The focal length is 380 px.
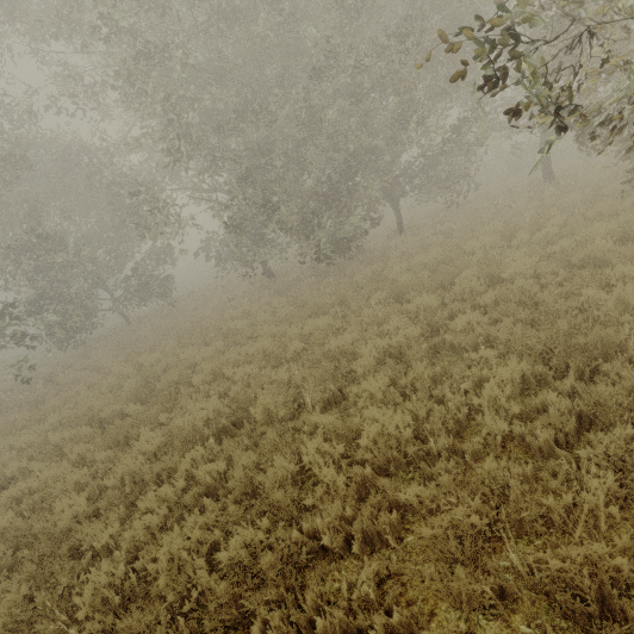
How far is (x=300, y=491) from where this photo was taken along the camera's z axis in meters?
4.66

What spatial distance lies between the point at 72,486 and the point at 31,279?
547 inches

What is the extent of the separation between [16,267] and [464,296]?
17.2 metres

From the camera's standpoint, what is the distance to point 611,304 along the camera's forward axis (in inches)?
217

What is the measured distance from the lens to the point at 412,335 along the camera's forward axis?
22.8 ft

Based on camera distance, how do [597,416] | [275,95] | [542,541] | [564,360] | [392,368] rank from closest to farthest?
1. [542,541]
2. [597,416]
3. [564,360]
4. [392,368]
5. [275,95]

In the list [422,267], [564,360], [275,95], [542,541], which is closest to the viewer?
[542,541]

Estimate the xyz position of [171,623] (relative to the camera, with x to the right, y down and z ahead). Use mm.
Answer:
(-1492, 3140, 3777)

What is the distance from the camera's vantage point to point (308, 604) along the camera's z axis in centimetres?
315

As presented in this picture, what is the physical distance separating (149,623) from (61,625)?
2.99 ft

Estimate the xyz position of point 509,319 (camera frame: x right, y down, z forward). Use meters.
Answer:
(3.20, 0.06, 6.39)

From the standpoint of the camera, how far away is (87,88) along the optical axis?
1364 centimetres

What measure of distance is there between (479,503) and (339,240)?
41.4 ft

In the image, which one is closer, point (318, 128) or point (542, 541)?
point (542, 541)

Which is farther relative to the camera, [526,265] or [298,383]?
[526,265]

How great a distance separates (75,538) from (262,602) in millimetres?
3691

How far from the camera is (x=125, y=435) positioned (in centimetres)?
788

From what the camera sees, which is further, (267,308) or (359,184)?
(359,184)

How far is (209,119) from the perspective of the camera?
627 inches

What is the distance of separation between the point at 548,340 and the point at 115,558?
20.8ft

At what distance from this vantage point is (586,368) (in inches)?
190

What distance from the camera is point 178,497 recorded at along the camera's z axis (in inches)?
211

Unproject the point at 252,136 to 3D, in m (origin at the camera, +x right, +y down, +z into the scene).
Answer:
(-2.56, -7.07, 15.19)
